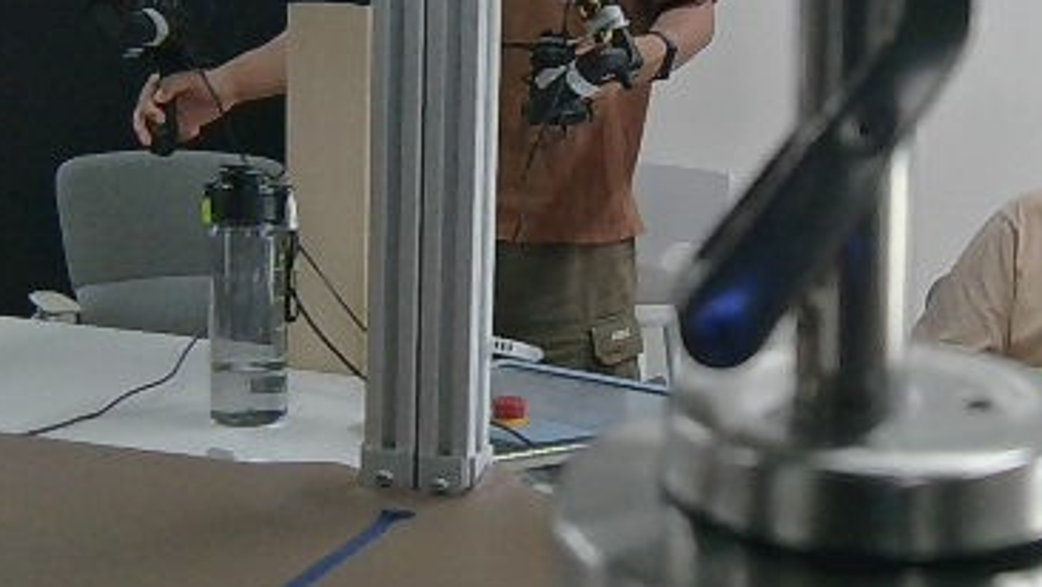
[request] How long is the bottle at (x=246, y=200)? Use cm. Roughly is fine.
[reply] Roughly 24 cm at its longest.
[request] In the real world, how wide is the bottle at (x=246, y=200)? Use cm. Roughly is fine.
[reply] Something like 6 cm.
[request] Need depth of the bottle at (x=246, y=200) from the camera. Use cm. Roughly is fine.
[reply] It's 119 cm away.
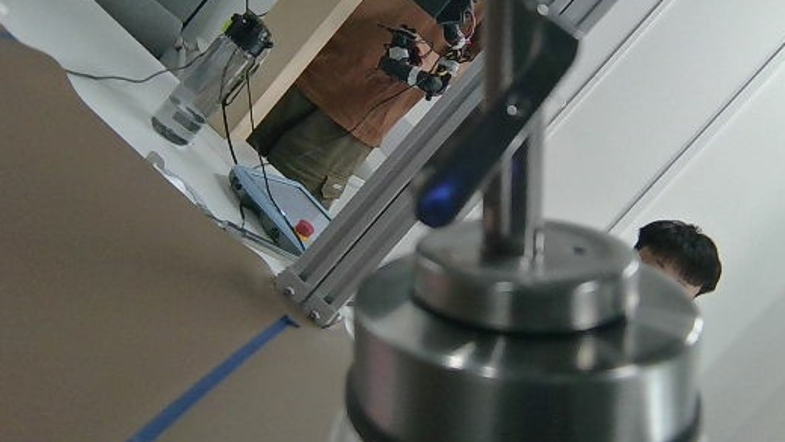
[request] Need depth of the bottle at (x=207, y=86) from the camera. Use cm. Roughly is fine.
[reply] It's 109 cm away.
